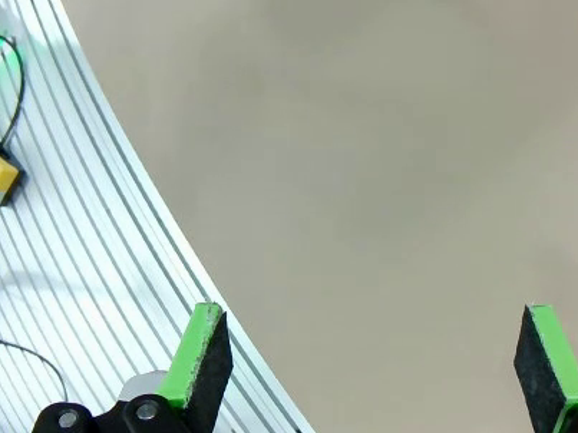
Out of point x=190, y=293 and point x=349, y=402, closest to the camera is point x=349, y=402.
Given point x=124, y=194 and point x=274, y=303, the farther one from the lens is point x=124, y=194.
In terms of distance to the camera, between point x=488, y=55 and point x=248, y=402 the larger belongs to point x=248, y=402.
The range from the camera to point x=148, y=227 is 67 cm.
